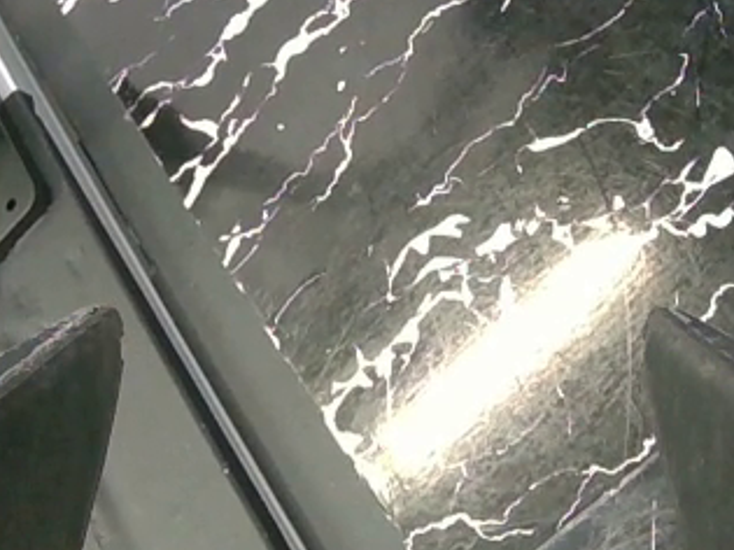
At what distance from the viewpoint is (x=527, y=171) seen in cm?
30.9

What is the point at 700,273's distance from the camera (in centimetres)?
27.5

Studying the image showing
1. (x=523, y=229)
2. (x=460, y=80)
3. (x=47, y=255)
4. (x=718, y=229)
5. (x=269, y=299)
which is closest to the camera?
(x=718, y=229)

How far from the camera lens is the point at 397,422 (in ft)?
1.029

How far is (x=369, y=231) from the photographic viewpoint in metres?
0.334

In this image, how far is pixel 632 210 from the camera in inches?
11.37

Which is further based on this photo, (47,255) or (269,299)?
(47,255)

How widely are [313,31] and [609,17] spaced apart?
121 millimetres

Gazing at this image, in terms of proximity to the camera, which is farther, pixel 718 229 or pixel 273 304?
pixel 273 304

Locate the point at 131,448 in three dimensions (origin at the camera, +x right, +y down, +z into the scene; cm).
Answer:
(-9.1, 6.7, 36.2)

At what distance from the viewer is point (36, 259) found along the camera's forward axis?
1.341ft

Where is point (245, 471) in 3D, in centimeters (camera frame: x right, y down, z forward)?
(-4.4, 7.2, 34.3)

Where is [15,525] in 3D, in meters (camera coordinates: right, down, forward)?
(-0.042, 0.030, 0.112)

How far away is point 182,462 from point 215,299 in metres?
0.063

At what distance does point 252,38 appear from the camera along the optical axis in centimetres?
37.9

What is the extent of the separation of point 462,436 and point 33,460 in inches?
7.88

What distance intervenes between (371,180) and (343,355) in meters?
0.065

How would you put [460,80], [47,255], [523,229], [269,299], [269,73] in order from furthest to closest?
[47,255], [269,73], [269,299], [460,80], [523,229]

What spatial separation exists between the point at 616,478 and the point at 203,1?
0.263 metres

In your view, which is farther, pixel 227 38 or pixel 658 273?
pixel 227 38

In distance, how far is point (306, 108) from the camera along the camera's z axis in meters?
0.359

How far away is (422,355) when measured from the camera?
0.314 meters

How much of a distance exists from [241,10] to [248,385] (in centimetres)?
15.9
